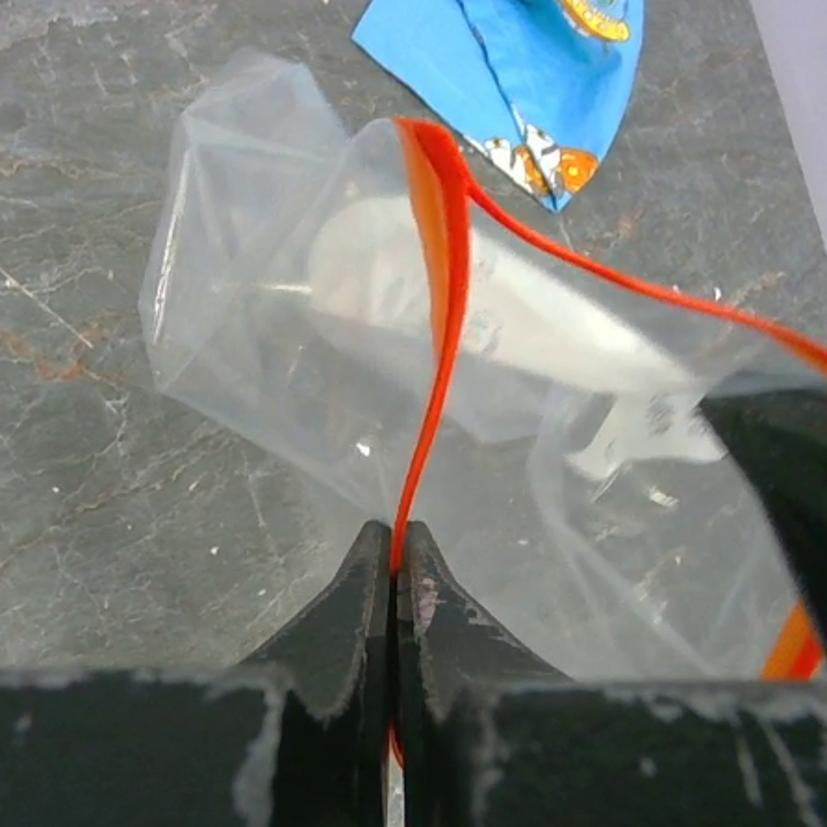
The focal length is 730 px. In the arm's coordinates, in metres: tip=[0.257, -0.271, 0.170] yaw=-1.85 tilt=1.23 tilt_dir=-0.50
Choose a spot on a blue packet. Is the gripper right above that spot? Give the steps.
Blue packet: pixel (529, 78)
Spot straight below the gripper: (178, 593)
Gap right in the picture ≈ 0.183 m
Gap up in the picture ≈ 0.319 m
Picture right, in the arm's axes = (cos(yaw), sin(yaw)) = (cos(-1.85), sin(-1.85)) = (-0.276, -0.961)
Picture up, in the arm's axes = (-sin(yaw), cos(yaw)) = (0.961, -0.276)
Move = gap right × picture right + gap up × picture up = 0.183 × (-0.276, -0.961) + 0.319 × (0.961, -0.276) = (0.256, -0.264) m
Target = tip + move = (0.257, -0.271) + (0.256, -0.264) = (0.513, -0.535) m
Distance to move = √(0.256² + (-0.264)²) = 0.368 m
Lined up (within 0.02 m)? 0.368 ≥ 0.02, so no
